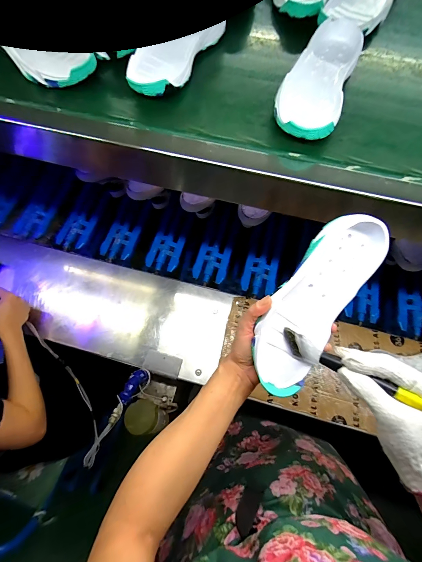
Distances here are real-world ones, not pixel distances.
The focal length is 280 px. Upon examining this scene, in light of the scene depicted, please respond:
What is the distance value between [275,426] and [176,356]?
0.871 ft

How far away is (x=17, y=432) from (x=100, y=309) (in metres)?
0.299

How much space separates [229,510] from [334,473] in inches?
6.82

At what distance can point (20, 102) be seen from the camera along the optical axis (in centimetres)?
44.5

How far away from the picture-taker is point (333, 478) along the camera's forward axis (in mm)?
411

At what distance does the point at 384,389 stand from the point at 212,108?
1.499 feet

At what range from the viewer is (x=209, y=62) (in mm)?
488

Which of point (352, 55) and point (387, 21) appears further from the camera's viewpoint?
point (387, 21)

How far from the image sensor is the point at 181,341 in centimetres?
70.1

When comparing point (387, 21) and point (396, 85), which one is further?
point (387, 21)

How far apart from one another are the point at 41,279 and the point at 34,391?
307 mm

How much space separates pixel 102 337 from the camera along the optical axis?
0.700 metres

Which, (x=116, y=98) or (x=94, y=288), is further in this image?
(x=94, y=288)

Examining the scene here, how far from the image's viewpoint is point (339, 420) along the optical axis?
0.620 metres

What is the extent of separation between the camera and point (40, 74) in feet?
1.436

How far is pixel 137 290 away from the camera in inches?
29.08

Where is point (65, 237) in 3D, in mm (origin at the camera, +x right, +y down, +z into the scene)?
(-435, -131, 840)

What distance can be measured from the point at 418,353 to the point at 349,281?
1.461 feet

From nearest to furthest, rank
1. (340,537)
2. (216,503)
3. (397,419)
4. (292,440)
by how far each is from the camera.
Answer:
(340,537)
(397,419)
(216,503)
(292,440)

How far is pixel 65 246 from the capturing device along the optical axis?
2.720ft

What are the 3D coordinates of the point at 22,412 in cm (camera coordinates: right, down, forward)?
(-37.2, 25.8, 55.2)

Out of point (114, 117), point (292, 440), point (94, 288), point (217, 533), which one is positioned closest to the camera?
point (217, 533)

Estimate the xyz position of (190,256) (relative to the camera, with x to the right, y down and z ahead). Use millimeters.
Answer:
(-76, -90, 1024)
